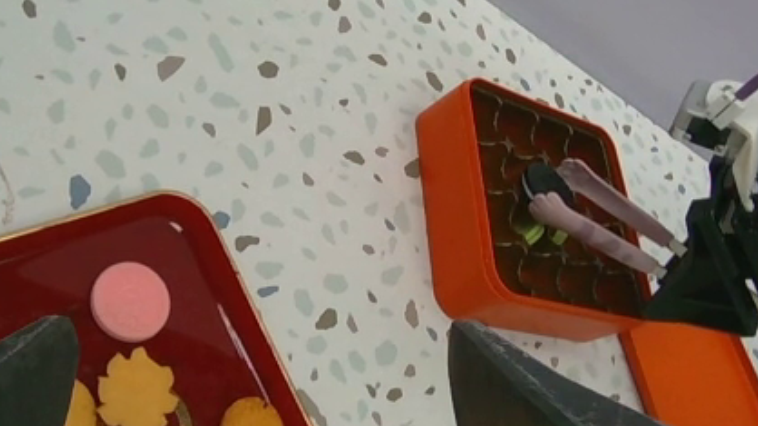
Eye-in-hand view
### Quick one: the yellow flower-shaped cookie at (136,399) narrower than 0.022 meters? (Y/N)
N

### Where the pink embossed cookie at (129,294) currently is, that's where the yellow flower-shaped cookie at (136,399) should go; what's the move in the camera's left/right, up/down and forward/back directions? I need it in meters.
left 0.010, up 0.051, forward 0.027

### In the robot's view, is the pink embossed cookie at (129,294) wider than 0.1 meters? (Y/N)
N

